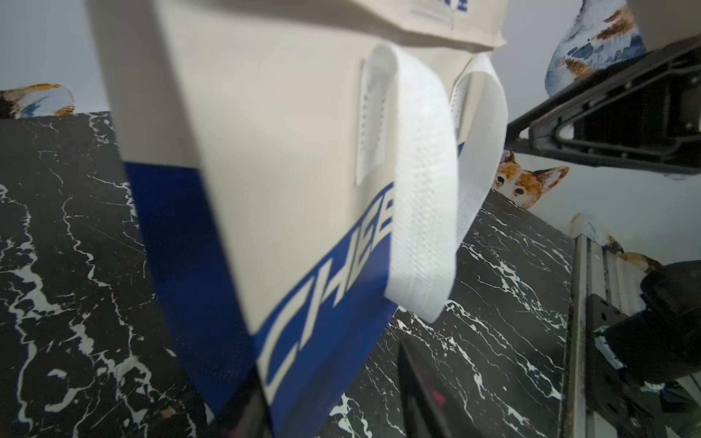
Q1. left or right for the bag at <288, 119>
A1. left

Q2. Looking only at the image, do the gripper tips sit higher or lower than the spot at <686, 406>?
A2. higher

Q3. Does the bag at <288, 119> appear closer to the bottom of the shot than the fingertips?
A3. no

